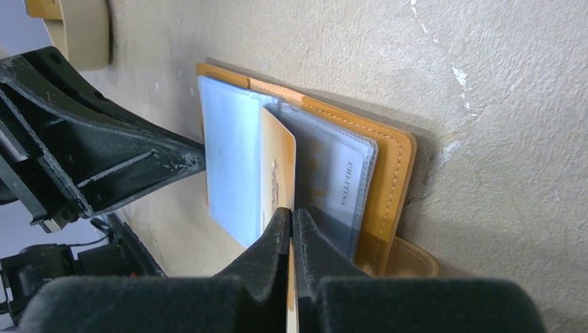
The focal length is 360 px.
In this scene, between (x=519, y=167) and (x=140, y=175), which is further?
(x=140, y=175)

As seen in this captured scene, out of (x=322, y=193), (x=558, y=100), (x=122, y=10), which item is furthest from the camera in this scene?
(x=122, y=10)

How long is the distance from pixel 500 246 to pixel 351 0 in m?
0.098

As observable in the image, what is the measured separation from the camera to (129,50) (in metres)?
0.342

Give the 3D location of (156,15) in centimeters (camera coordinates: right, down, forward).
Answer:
(-10.5, -11.5, 27.2)

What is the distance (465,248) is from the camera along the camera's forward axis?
0.115m

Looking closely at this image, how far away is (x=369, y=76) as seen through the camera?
13.1 centimetres

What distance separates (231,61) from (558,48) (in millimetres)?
157

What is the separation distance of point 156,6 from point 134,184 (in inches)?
5.46

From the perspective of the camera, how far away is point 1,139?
19.2cm

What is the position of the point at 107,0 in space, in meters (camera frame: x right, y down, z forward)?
(-0.191, -0.169, 0.364)

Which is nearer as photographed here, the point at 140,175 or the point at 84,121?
the point at 84,121

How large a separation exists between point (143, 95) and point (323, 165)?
0.255 m

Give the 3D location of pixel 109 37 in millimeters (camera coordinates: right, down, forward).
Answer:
(-200, -139, 386)

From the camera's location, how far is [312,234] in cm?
10.8

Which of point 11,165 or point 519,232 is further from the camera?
point 11,165

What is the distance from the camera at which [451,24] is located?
0.343 feet

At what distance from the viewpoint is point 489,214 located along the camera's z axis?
10.6 cm

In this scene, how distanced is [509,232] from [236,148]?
0.138 m

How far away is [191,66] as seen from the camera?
0.803 ft

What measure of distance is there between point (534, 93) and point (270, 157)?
10.9 cm

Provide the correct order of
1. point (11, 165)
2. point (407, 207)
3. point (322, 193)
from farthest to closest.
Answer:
1. point (11, 165)
2. point (322, 193)
3. point (407, 207)

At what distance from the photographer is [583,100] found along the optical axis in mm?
84
